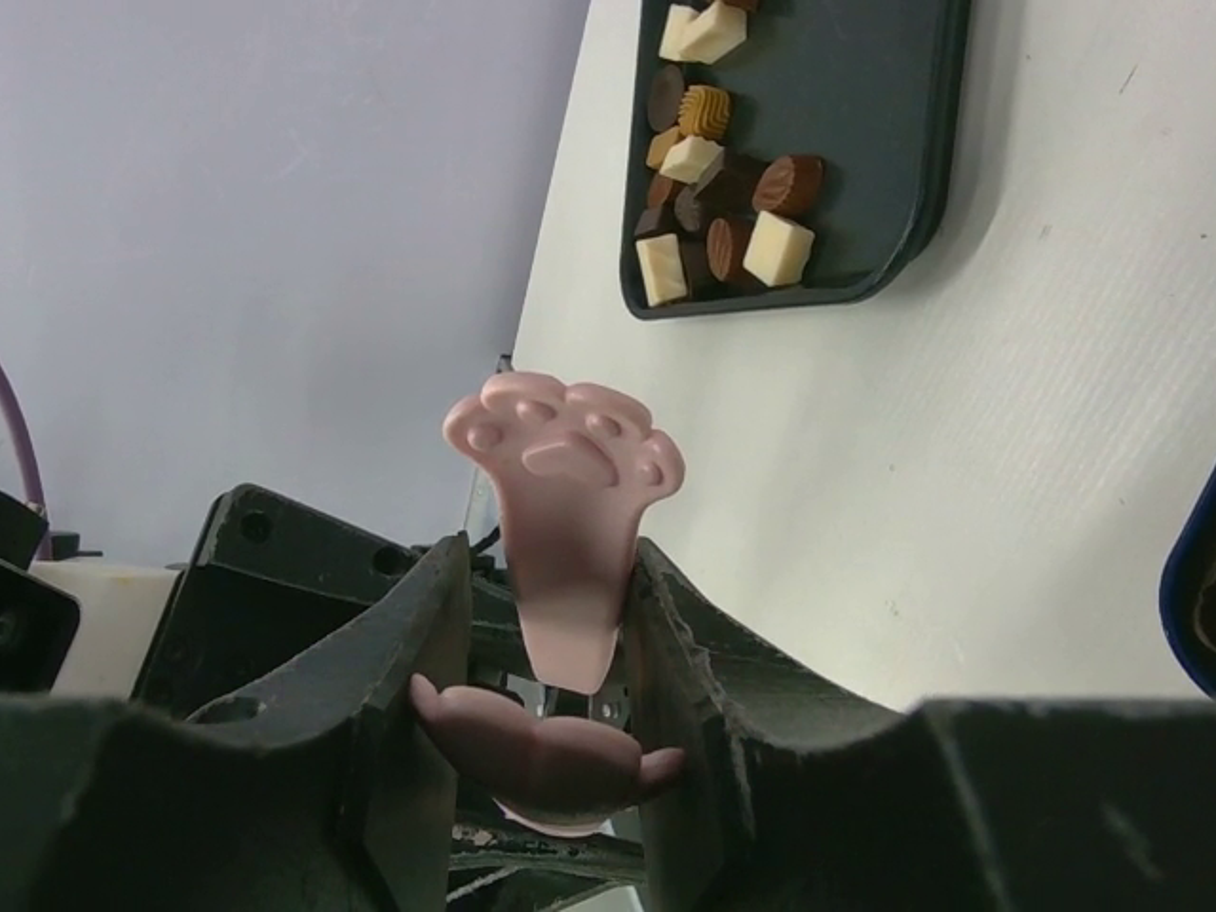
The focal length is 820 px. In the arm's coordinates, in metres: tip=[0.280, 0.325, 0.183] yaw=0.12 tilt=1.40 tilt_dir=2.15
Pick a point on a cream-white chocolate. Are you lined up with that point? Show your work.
Cream-white chocolate: pixel (779, 242)
Where the gripper would land if lowered straight down: (1174, 570)
Offset right in the image ~ -0.128 m
Offset up in the image ~ 0.146 m
Image right, in the arm's axes = (cos(yaw), sin(yaw)) = (cos(0.12), sin(0.12)) = (0.993, 0.120)
Image up, in the arm's axes = (-sin(yaw), cos(yaw)) = (-0.120, 0.993)
Move = offset right * image right + offset up * image up = -0.128 * (0.993, 0.120) + 0.146 * (-0.120, 0.993) = (-0.145, 0.130) m
Target = tip + move = (0.280, 0.325) + (-0.145, 0.130) = (0.135, 0.455) m
Length of the move = sqrt((-0.145)**2 + 0.130**2) = 0.195 m
Lined up (within 0.02 m)? 0.195 >= 0.02, so no
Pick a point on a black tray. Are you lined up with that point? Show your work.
Black tray: pixel (840, 76)
Where the gripper would land if lowered straight down: (1174, 570)
Offset right in the image ~ -0.100 m
Offset up in the image ~ 0.212 m
Image right, in the arm's axes = (cos(yaw), sin(yaw)) = (cos(0.12), sin(0.12)) = (0.993, 0.120)
Image up, in the arm's axes = (-sin(yaw), cos(yaw)) = (-0.120, 0.993)
Move = offset right * image right + offset up * image up = -0.100 * (0.993, 0.120) + 0.212 * (-0.120, 0.993) = (-0.125, 0.199) m
Target = tip + move = (0.280, 0.325) + (-0.125, 0.199) = (0.155, 0.524) m
Length of the move = sqrt((-0.125)**2 + 0.199**2) = 0.235 m
Lined up (within 0.02 m)? 0.235 >= 0.02, so no
